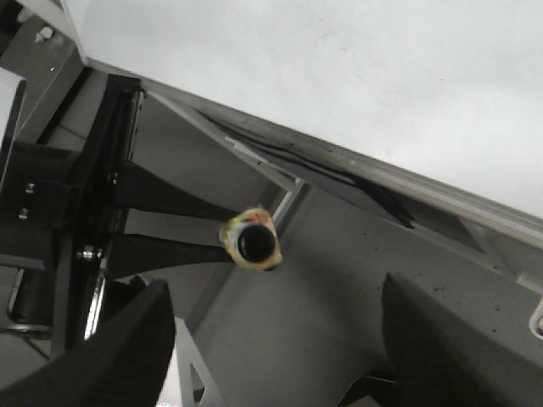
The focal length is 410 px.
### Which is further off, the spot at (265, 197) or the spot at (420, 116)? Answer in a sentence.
My answer is the spot at (265, 197).

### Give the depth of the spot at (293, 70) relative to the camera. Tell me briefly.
13.5 inches.

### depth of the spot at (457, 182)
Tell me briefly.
Roughly 10.3 inches.

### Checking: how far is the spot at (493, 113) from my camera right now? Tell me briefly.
Depth: 8.9 inches.

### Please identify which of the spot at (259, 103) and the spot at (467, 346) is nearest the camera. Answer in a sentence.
The spot at (467, 346) sits closer.

